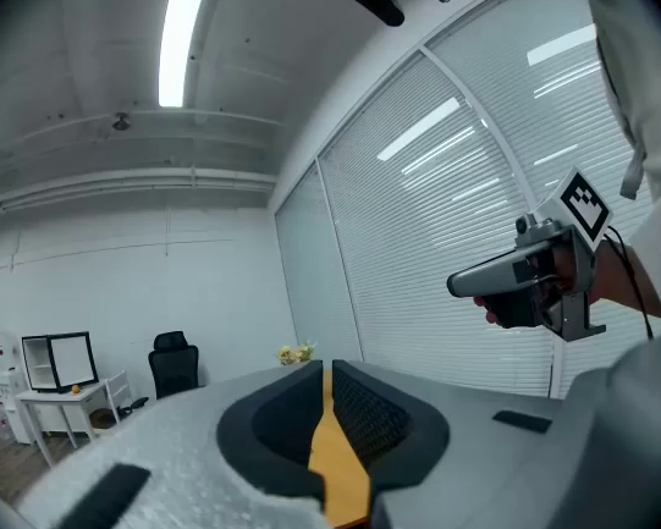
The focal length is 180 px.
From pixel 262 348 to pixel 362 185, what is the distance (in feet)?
6.580

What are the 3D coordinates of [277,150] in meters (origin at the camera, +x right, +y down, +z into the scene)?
(-0.673, -1.484, 2.139)

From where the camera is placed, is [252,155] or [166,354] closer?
[166,354]

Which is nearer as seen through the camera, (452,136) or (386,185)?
(452,136)

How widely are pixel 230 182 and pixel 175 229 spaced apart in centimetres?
88.0

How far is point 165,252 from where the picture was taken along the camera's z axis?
1.689 metres

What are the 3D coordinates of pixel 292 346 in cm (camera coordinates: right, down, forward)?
(-46.1, 100.3, 210.5)

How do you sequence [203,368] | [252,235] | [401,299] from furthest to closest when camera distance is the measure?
1. [252,235]
2. [203,368]
3. [401,299]

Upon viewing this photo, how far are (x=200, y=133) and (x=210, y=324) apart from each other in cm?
226.9

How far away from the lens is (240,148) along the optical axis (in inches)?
90.30

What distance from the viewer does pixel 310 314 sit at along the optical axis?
5.811ft

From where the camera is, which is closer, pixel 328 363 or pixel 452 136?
pixel 452 136

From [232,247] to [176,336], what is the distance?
48.01 inches

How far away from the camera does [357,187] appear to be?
1.190 meters

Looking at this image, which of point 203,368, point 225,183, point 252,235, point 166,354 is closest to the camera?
point 166,354

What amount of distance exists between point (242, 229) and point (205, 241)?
50.0 cm

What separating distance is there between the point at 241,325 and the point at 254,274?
2.121 feet

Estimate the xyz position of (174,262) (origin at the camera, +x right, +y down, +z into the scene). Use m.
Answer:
(-1.786, -0.040, 1.726)

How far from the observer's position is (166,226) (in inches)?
68.97

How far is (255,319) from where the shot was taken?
6.707 ft

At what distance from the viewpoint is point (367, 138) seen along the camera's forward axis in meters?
1.079

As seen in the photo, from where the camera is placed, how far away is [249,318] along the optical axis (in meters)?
2.019

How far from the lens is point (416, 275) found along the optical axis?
916 mm
